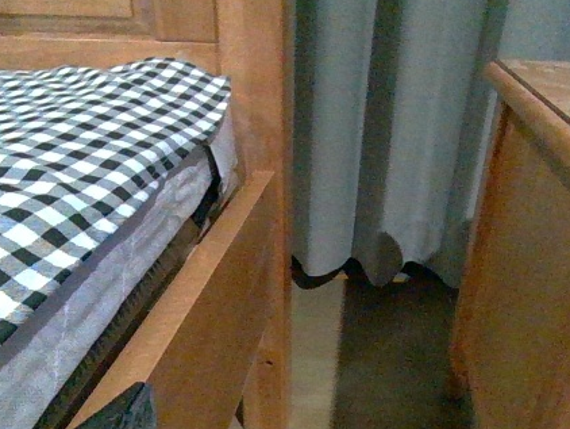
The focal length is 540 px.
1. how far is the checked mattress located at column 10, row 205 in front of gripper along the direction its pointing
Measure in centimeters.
Looks like 14.9 centimeters.
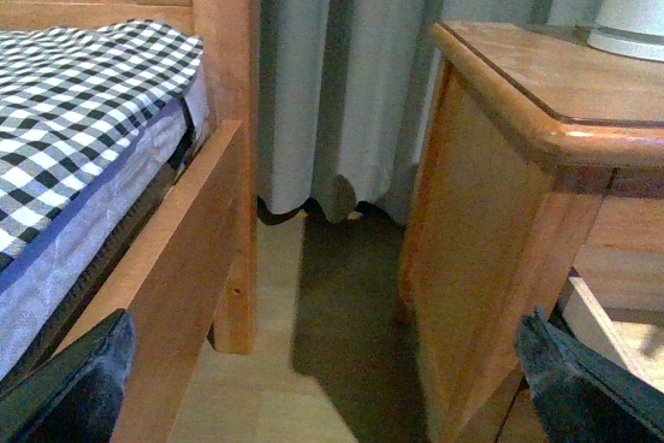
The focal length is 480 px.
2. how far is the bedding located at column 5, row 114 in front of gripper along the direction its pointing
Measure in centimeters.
Looks like 20.6 centimeters.
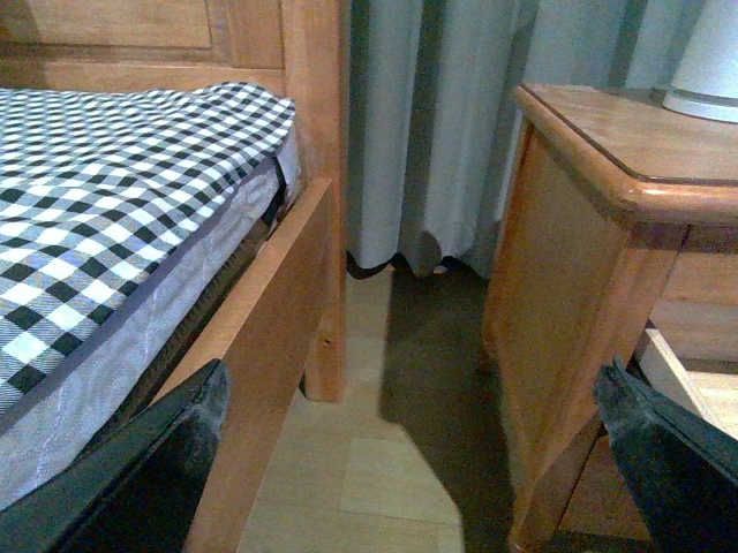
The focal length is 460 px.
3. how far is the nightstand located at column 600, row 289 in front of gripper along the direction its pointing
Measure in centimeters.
Looks like 22.9 centimeters.
